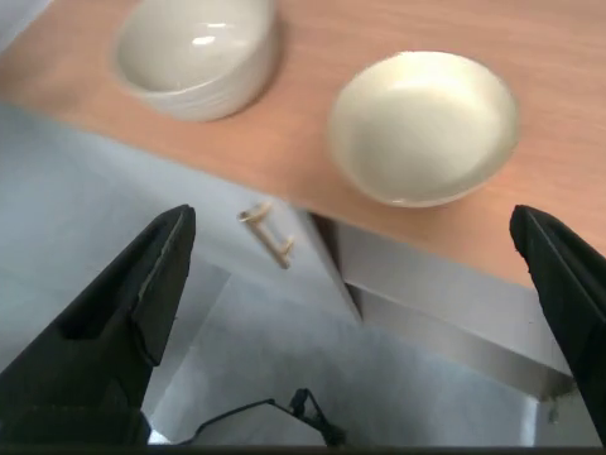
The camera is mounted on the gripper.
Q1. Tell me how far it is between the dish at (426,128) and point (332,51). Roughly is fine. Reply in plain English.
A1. Just about 13 cm.

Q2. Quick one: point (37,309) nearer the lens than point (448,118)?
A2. no

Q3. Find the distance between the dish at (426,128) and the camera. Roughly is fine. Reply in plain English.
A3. It's roughly 30 cm from the lens.

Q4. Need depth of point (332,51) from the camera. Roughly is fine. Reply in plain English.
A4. Around 37 cm.

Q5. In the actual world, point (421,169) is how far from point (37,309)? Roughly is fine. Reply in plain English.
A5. About 70 cm, straight-line.

